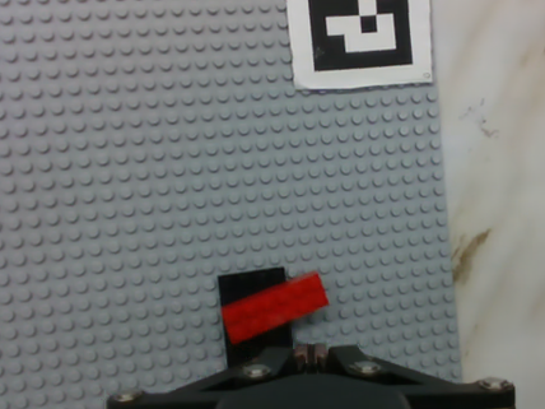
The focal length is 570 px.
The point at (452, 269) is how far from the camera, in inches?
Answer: approx. 12in
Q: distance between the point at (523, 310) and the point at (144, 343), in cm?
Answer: approx. 20cm
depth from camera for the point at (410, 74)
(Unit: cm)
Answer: approx. 28cm
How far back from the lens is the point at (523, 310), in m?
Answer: approx. 0.30m
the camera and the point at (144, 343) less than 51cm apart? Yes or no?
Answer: yes
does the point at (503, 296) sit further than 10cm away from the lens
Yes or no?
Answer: yes
